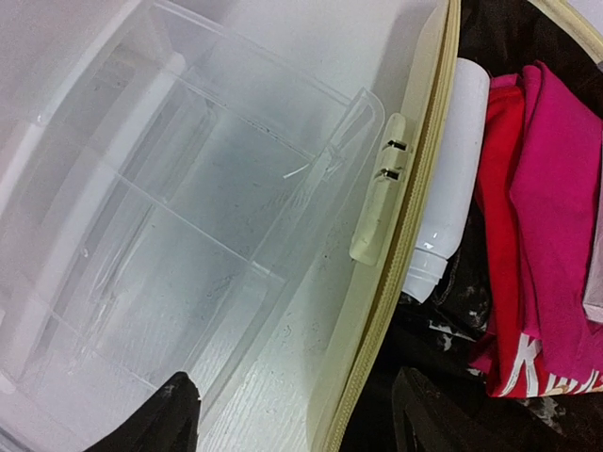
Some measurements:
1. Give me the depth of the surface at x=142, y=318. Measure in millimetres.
Estimated at 209mm.
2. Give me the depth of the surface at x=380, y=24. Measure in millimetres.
Estimated at 259mm.
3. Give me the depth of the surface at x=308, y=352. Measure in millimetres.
Estimated at 221mm.
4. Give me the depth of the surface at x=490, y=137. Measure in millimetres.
Estimated at 182mm.
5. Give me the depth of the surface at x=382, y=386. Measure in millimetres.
Estimated at 205mm.
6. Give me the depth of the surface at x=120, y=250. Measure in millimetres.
Estimated at 212mm.
